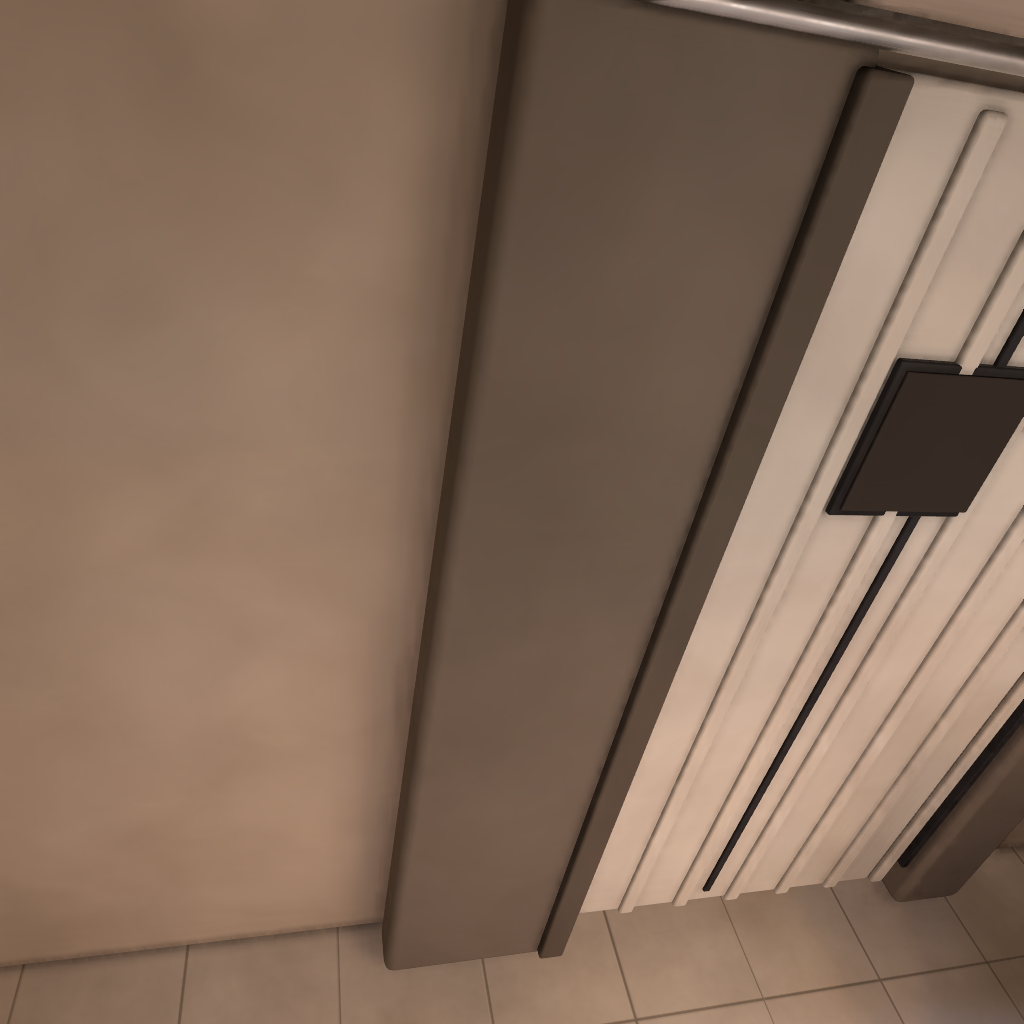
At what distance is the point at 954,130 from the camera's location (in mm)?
1254

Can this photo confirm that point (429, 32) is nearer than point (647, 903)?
Yes

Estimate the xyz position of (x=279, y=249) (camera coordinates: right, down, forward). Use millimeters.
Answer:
(-375, -423, 1282)

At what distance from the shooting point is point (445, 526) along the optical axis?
1492mm

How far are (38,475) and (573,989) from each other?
2.192 metres

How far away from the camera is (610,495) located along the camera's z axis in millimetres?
1478

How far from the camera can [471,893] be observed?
2236mm

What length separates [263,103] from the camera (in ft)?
3.792

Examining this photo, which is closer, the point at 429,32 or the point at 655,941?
the point at 429,32

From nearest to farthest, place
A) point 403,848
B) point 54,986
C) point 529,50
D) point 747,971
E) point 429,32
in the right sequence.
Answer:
point 529,50 → point 429,32 → point 403,848 → point 54,986 → point 747,971

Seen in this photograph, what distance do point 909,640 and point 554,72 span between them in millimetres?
1660

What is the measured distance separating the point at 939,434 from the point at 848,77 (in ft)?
2.538

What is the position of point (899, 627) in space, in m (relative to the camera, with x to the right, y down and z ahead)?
(0.962, 0.287, 1.975)

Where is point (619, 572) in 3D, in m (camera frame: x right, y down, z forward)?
(0.216, 0.122, 1.602)

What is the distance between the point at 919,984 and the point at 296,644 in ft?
8.134

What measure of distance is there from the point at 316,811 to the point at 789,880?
5.323 ft

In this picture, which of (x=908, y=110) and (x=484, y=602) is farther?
(x=484, y=602)

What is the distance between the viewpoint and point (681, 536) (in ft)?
5.173

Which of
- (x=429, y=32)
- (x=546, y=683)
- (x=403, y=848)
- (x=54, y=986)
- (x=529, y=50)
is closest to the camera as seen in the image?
(x=529, y=50)

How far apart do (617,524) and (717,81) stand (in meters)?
0.757

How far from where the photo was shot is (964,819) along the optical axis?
2.605 m

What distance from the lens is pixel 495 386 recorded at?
129.3 centimetres

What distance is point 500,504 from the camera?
1438mm
